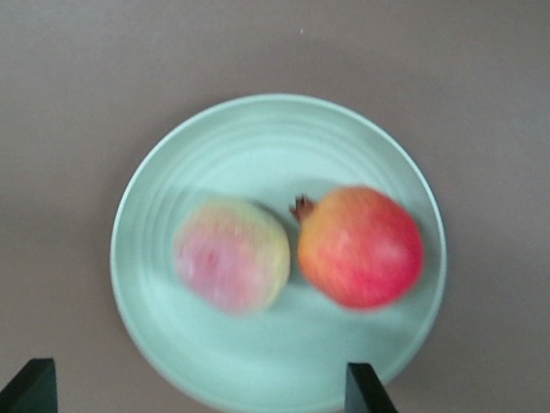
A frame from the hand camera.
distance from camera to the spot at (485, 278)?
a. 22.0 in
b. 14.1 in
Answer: b. 14.1 in
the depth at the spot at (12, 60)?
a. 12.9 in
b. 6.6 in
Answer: a. 12.9 in
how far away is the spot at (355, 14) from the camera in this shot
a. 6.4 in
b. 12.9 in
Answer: b. 12.9 in
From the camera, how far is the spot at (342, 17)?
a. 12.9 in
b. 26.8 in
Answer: a. 12.9 in
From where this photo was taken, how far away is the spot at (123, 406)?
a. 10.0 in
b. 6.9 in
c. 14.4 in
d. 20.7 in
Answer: c. 14.4 in
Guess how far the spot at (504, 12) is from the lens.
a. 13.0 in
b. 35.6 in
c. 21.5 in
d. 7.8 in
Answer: a. 13.0 in
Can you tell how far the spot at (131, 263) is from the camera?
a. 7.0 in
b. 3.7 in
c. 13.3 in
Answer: c. 13.3 in
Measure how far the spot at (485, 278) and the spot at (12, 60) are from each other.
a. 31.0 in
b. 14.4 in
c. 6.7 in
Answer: b. 14.4 in
